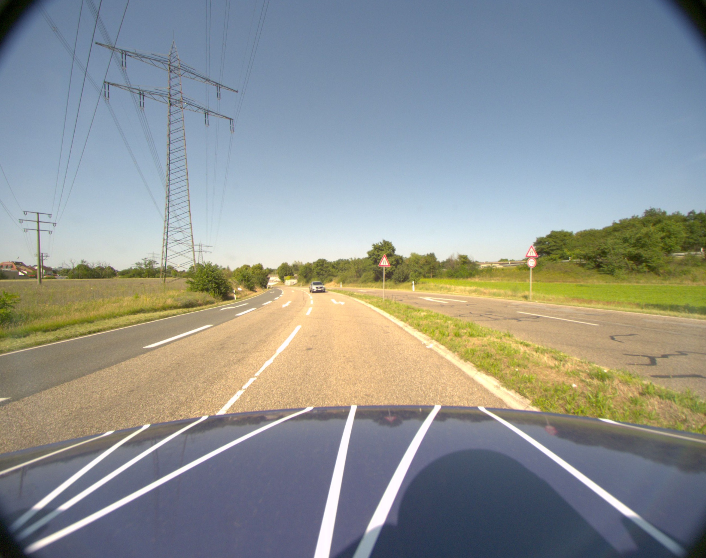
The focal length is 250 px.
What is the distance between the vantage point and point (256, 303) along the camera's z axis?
2071 cm

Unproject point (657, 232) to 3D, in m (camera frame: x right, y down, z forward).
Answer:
(47.74, -7.76, 39.10)

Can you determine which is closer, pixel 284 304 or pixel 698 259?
pixel 284 304

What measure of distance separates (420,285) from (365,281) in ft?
73.0

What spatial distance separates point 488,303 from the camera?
14436 millimetres

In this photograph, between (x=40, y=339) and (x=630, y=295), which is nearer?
(x=40, y=339)

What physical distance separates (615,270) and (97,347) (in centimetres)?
5627

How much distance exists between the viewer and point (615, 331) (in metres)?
6.81

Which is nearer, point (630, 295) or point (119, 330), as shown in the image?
point (119, 330)

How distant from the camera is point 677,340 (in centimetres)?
580

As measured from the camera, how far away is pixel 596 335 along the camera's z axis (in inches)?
258

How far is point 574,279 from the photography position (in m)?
40.7

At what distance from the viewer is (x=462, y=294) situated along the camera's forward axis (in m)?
21.9

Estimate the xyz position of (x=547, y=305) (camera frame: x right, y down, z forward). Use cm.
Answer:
(997, 123, 1283)

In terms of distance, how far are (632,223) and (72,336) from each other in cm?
9836

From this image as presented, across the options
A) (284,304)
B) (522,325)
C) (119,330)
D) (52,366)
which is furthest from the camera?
(284,304)

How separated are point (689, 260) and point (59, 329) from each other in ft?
219

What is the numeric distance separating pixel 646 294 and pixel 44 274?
3977 inches

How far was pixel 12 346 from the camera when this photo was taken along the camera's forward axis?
24.5ft

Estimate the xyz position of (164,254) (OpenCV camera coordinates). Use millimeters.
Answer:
(-40894, -5926, 53383)

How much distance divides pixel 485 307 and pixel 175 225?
6119 centimetres

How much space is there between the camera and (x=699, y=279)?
106 feet

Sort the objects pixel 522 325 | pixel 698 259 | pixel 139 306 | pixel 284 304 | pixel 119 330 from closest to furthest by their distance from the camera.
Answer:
pixel 522 325
pixel 119 330
pixel 139 306
pixel 284 304
pixel 698 259
